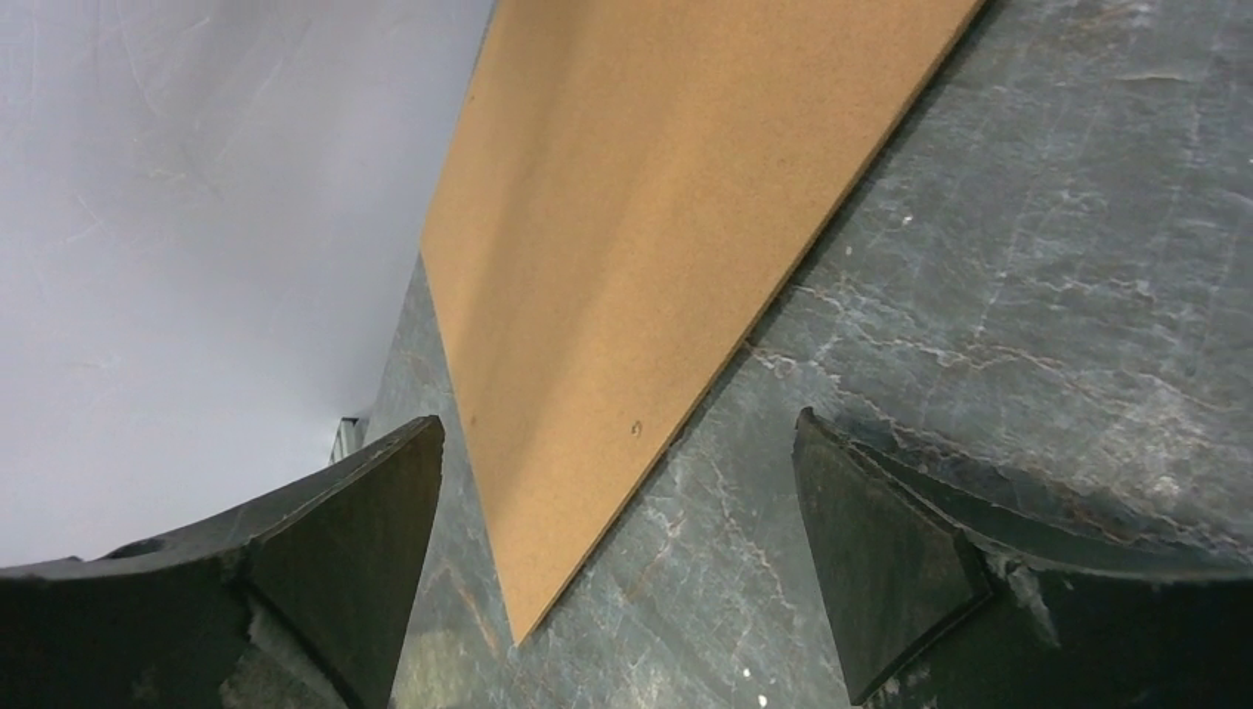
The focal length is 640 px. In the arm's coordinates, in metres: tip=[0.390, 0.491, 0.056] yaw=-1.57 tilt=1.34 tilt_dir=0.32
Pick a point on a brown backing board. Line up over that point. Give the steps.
Brown backing board: at (675, 124)
Going straight down, the gripper lands at: (741, 444)
Gap right in the picture: about -0.014 m
Gap up in the picture: about 0.108 m
Picture right, in the arm's axes = (cos(yaw), sin(yaw)) = (cos(-1.57), sin(-1.57)) = (0.001, -1.000)
Picture up, in the arm's axes = (-sin(yaw), cos(yaw)) = (1.000, 0.001)
Move = gap right * picture right + gap up * picture up = -0.014 * (0.001, -1.000) + 0.108 * (1.000, 0.001) = (0.108, 0.014) m
New position = tip + move = (0.390, 0.491) + (0.108, 0.014) = (0.498, 0.505) m
Length of the move = sqrt(0.108^2 + 0.014^2) = 0.109 m
Lined up before the move (within 0.02 m)? 0.109 >= 0.02, so no
